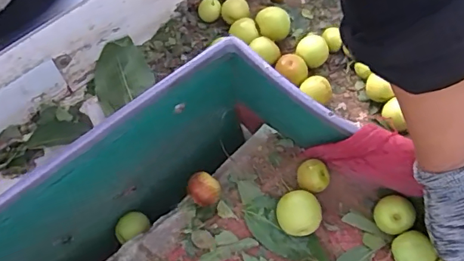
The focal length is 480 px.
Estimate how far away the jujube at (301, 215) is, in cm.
42.2
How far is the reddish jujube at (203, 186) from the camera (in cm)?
44.3
